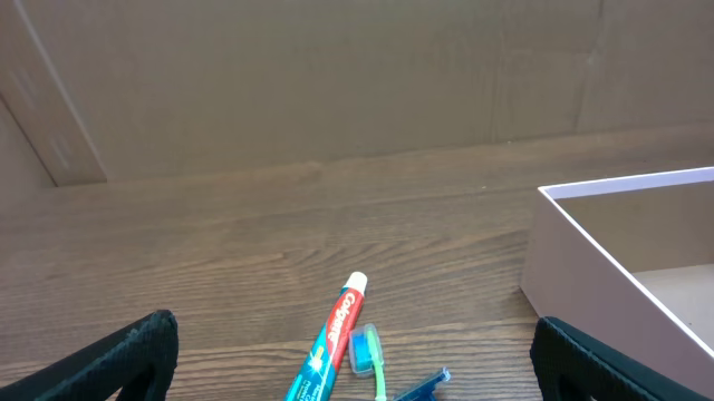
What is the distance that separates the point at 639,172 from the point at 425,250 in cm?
33.4

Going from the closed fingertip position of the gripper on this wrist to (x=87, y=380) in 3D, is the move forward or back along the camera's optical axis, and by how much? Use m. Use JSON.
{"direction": "back", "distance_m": 0.031}

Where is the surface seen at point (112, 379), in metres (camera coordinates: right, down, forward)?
(-0.048, 0.035, 0.070)

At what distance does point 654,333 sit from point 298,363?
0.744 ft

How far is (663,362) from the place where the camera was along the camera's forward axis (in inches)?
7.01

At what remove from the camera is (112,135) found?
0.575 meters

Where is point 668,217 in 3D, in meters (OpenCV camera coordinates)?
(0.253, 0.013, 0.292)

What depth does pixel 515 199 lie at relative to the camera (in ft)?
1.479

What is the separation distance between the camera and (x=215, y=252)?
414 mm

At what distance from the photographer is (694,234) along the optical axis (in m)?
0.303

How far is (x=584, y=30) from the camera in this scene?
52.6 centimetres

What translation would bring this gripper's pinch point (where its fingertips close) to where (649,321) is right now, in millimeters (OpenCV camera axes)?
(151, 28, 89)

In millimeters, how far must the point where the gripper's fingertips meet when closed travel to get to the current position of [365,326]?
217

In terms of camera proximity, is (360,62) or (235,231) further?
(360,62)

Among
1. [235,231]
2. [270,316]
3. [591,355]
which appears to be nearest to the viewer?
[591,355]

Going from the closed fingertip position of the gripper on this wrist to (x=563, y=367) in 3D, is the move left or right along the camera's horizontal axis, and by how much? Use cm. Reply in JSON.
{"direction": "right", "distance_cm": 4.8}

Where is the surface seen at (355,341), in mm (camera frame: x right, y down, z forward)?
(-3, 107, 279)

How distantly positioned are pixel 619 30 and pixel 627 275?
505 millimetres

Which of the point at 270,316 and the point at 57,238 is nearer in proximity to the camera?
the point at 270,316

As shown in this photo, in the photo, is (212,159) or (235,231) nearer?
(235,231)

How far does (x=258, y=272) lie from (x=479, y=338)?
0.731 feet

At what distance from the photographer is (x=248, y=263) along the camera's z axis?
1.287ft

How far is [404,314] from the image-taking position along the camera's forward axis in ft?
1.018

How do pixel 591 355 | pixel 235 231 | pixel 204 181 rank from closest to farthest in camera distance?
1. pixel 591 355
2. pixel 235 231
3. pixel 204 181

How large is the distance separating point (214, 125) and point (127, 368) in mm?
553

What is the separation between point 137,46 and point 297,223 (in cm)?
34.8

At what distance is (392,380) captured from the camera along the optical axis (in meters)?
0.260
